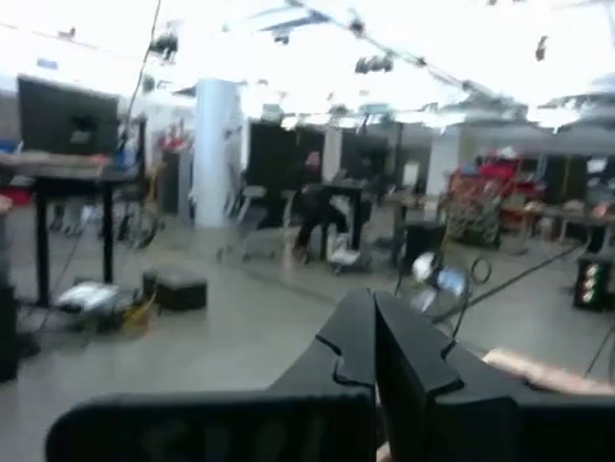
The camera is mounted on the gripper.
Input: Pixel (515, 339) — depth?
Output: About 2.86 m
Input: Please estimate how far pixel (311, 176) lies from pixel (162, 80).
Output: About 2.57 m
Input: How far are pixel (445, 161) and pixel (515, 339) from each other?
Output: About 2.91 m
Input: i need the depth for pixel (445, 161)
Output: About 5.22 m
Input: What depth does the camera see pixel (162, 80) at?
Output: About 5.66 m
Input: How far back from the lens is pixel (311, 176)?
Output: About 4.78 m
